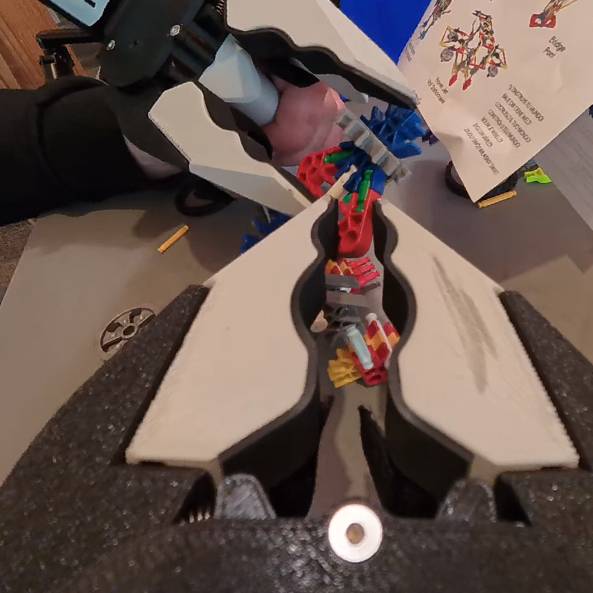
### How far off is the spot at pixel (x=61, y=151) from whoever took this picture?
0.335 meters.

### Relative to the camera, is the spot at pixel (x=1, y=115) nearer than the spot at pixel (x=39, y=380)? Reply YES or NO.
NO.

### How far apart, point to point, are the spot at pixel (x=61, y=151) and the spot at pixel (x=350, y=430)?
0.284 meters.

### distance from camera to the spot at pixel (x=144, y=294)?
0.289 meters.

